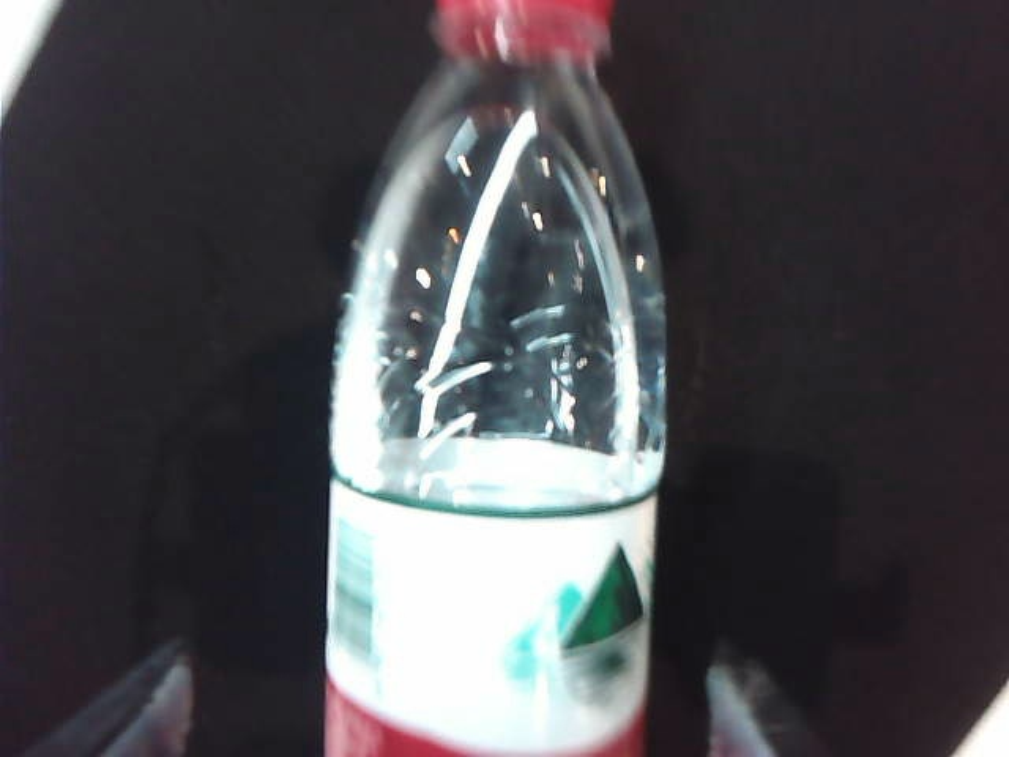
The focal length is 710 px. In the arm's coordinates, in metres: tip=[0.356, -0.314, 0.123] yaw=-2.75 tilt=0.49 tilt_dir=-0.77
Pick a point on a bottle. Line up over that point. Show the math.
Bottle: pixel (498, 426)
Where the gripper would land: (481, 616)
Error right in the picture: about 0.000 m
Error up in the picture: about 0.029 m
Picture right, in the arm's axes = (cos(yaw), sin(yaw)) = (cos(-2.75), sin(-2.75)) = (-0.924, -0.382)
Picture up, in the arm's axes = (-sin(yaw), cos(yaw)) = (0.382, -0.924)
Move = error right * picture right + error up * picture up = 0.000 * (-0.924, -0.382) + 0.029 * (0.382, -0.924) = (0.011, -0.027) m
Goal = tip + move = (0.356, -0.314) + (0.011, -0.027) = (0.367, -0.341) m
Length of the move = sqrt(0.011^2 + (-0.027)^2) = 0.029 m
Lined up to begin with (within 0.02 m)? 0.029 >= 0.02, so no
